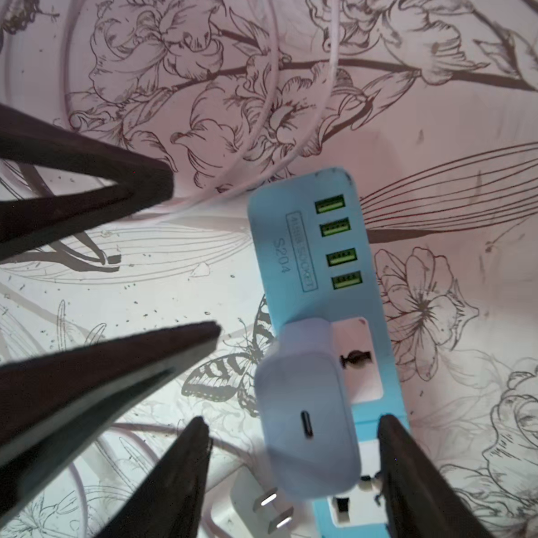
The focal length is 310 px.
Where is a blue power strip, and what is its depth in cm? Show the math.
Position in the image: (304, 212)
Endpoints: (271, 321), (380, 297)
Span in pixels = √((380 - 271)² + (321 - 297)²) = 112 px
Real span ≈ 4.8 cm
Depth = focal length · real span / span in pixels = 310 · 4.8 / 112 = 13.3 cm
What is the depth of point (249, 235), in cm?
16.9
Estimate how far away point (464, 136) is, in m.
0.15
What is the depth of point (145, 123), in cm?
17.6
